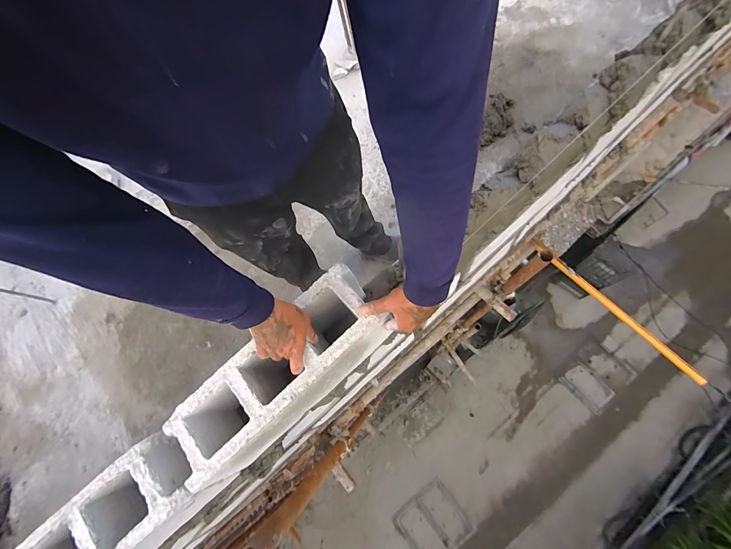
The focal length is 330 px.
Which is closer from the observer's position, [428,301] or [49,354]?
[428,301]

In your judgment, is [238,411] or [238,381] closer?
[238,381]

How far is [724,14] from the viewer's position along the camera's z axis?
74.2 cm

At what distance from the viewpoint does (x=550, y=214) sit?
1.13 metres

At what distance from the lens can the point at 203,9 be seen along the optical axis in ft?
0.56

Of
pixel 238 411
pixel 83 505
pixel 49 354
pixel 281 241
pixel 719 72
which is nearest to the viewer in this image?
pixel 83 505

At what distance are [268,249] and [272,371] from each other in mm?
259

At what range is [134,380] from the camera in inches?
46.39

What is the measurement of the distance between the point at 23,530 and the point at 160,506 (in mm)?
1052

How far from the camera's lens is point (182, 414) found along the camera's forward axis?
20.31 inches

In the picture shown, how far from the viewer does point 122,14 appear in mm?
159

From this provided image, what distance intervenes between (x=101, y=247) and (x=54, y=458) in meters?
1.37

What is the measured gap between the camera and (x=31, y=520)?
103.7cm

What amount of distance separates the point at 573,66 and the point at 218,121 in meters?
1.52

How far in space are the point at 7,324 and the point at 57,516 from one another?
1.25 m

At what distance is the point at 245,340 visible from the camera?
116.7 cm

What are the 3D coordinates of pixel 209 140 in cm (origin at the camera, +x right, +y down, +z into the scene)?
(-12.3, -10.5, 25.9)

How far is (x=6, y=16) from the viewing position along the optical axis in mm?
141

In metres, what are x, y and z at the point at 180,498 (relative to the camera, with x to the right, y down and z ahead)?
(-0.276, 0.333, 0.489)

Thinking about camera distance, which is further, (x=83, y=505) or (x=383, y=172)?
(x=383, y=172)

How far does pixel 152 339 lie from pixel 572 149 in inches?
56.19

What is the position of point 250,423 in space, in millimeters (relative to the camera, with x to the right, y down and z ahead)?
(-174, 225, 497)

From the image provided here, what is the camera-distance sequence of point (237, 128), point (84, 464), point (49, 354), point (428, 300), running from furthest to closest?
1. point (49, 354)
2. point (84, 464)
3. point (428, 300)
4. point (237, 128)
